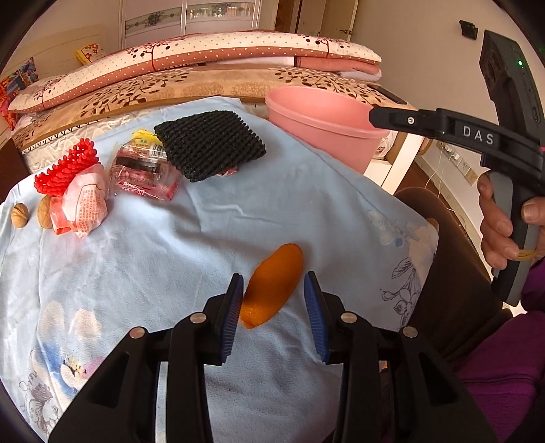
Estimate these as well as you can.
the blue cloth seen at column 238, row 218-the orange peel seen at column 273, row 285 closer to camera - the orange peel
object width the orange peel seen at column 273, row 285 - 2.8 cm
